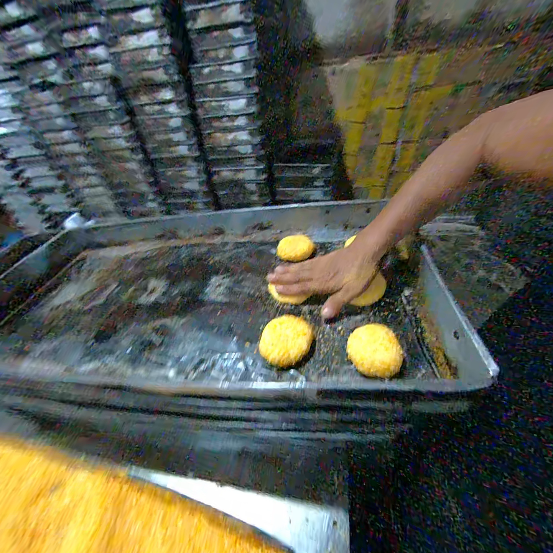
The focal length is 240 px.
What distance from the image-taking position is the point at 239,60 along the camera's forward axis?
117.1 centimetres

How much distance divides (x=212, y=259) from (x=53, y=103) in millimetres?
1780

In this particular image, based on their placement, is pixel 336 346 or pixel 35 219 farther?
pixel 35 219

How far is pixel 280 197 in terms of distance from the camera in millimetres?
505

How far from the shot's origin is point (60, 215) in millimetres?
1895

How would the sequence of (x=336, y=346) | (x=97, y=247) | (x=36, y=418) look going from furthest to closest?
(x=97, y=247) > (x=36, y=418) > (x=336, y=346)

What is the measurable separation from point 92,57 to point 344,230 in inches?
67.81

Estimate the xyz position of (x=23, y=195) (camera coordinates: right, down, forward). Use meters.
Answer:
(-1.872, -0.598, 1.796)

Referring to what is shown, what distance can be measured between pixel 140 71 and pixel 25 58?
2.356 feet

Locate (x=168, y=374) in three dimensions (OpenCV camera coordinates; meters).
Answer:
(-0.143, 0.130, 0.322)

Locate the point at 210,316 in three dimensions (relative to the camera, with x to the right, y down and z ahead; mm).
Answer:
(-105, 65, 387)

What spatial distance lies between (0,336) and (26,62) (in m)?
1.84

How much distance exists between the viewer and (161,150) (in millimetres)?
1449

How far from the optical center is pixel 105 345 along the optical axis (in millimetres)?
386

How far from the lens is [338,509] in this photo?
1.163ft

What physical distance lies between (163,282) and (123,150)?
4.792ft

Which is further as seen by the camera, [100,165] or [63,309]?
[100,165]

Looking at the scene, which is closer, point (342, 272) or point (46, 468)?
point (342, 272)

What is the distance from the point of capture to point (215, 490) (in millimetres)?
372

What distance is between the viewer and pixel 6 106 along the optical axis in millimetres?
1476

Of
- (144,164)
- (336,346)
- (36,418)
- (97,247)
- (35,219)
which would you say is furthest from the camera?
(35,219)

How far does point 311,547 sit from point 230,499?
0.13 m

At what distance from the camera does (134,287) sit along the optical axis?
492 millimetres
